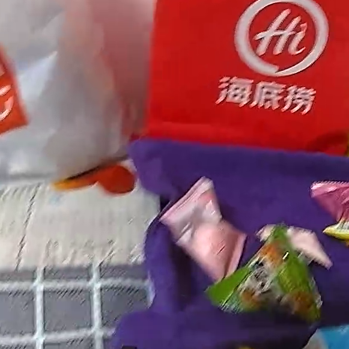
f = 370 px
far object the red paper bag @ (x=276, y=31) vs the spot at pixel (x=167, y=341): The red paper bag @ (x=276, y=31).
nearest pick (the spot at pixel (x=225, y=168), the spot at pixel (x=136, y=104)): The spot at pixel (x=225, y=168).
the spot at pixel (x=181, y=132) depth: 374 mm.
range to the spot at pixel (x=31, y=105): 291 mm.
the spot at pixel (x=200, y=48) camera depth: 325 mm.
